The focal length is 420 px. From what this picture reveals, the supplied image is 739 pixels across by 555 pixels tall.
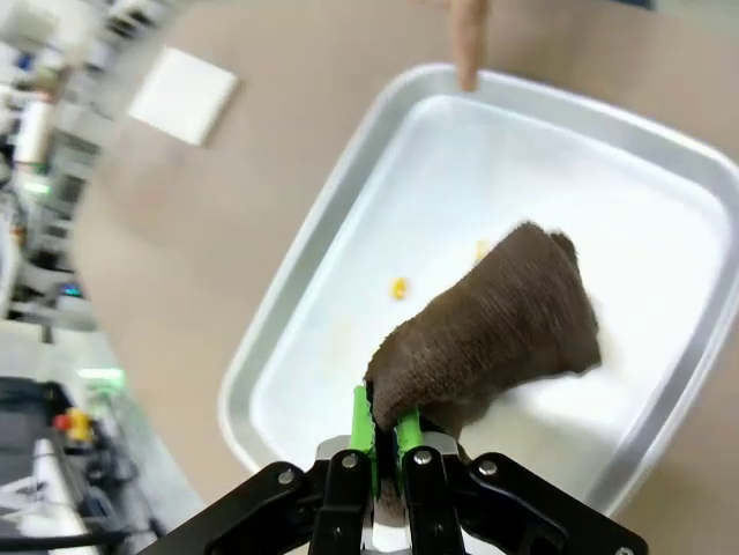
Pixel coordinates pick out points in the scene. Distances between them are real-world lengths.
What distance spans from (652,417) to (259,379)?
1.008ft

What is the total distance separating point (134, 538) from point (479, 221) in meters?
0.89

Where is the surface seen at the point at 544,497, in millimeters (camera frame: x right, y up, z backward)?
(38, -46, -80)

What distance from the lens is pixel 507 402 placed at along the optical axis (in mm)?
253

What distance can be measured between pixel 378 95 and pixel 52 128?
2143 millimetres

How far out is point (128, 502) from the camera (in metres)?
0.71

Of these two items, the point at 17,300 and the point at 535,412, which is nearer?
the point at 535,412

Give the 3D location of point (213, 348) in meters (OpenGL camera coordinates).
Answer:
(-0.162, -0.063, -0.416)

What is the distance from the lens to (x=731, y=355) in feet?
0.59

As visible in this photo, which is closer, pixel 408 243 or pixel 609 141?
pixel 609 141

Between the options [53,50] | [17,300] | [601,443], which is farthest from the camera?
[53,50]

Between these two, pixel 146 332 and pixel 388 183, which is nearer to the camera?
pixel 388 183

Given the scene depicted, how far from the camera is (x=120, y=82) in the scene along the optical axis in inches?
136.94

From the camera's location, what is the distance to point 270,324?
0.35 meters

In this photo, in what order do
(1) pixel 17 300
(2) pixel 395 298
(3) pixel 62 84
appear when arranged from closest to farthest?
(2) pixel 395 298 < (3) pixel 62 84 < (1) pixel 17 300

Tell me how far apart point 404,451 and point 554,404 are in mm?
173

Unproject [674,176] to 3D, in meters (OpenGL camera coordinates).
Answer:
(0.196, 0.071, -0.215)

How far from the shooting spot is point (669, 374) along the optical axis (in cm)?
20.1

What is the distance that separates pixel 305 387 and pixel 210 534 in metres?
0.27

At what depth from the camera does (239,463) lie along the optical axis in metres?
0.37

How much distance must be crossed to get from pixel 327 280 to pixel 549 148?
20.1cm

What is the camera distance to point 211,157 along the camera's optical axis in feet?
1.62

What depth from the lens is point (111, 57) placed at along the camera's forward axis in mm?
4065
